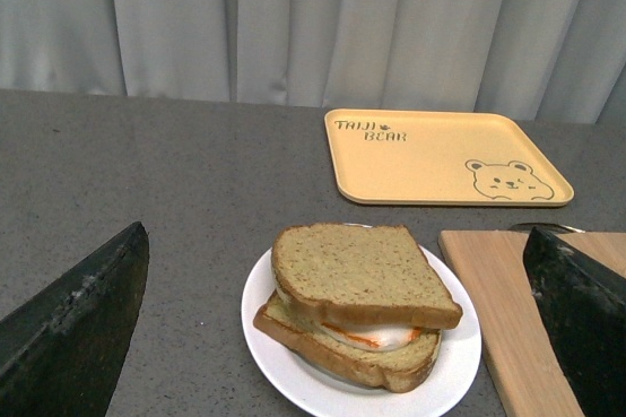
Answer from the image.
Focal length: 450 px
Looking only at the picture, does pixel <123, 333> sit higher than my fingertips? No.
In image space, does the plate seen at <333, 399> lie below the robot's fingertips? Yes.
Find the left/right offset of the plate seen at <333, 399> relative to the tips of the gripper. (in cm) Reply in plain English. Lining my fingers up with the plate seen at <333, 399> takes a sideways move of 2.1 cm to the right.
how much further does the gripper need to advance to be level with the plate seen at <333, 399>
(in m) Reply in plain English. The plate seen at <333, 399> lies ahead of the gripper tips, along the gripper axis, by 0.114 m.
